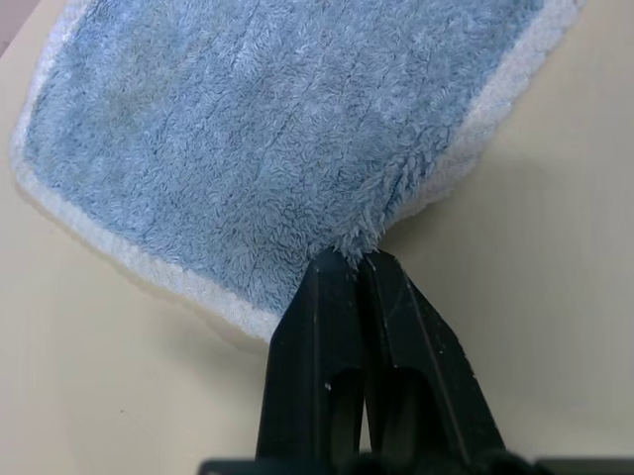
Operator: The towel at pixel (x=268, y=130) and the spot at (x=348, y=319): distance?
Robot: 71 millimetres
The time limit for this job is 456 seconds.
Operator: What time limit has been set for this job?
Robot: The time limit is 456 seconds.
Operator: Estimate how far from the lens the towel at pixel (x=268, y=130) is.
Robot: 117 millimetres
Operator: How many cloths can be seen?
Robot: Just one
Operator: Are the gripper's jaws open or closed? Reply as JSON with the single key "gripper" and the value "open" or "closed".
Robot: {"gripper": "closed"}
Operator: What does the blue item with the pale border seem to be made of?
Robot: It seems to be made of soft, fluffy fabric.
